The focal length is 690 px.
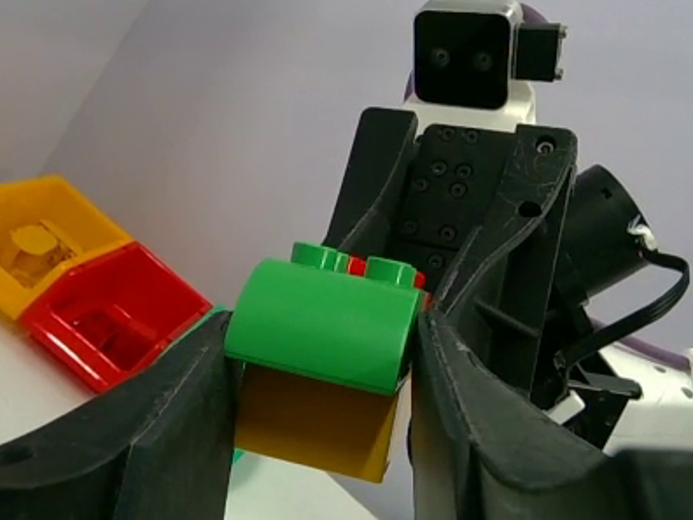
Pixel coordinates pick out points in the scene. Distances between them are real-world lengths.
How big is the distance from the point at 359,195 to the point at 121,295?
1.974ft

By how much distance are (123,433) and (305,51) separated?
0.760 m

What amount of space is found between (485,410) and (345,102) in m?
0.739

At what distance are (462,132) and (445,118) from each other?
20 mm

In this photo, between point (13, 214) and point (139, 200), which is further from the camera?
point (139, 200)

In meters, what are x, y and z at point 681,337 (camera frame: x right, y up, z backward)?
(0.365, -0.084, -0.745)

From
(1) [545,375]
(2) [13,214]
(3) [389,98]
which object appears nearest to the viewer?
(1) [545,375]

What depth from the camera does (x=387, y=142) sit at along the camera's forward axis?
0.258 meters

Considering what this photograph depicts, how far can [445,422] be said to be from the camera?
88mm

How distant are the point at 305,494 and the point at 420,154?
0.566 m

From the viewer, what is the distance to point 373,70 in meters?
0.780

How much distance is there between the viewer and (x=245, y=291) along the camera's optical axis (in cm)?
12.2

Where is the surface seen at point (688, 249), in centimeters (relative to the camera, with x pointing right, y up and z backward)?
(36.4, 1.1, -72.6)

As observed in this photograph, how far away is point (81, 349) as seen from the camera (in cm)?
63.4

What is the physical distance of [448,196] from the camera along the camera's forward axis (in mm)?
263

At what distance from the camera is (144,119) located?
854 mm

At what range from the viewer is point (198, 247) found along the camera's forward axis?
866 mm

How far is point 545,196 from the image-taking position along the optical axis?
0.231 meters

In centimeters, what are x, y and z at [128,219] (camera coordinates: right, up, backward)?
(-28.2, 5.2, -88.2)

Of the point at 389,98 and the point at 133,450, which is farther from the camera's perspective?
the point at 389,98

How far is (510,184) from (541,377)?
133 millimetres

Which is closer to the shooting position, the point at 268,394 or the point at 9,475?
the point at 9,475

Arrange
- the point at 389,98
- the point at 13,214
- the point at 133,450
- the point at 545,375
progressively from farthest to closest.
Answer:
1. the point at 389,98
2. the point at 13,214
3. the point at 545,375
4. the point at 133,450
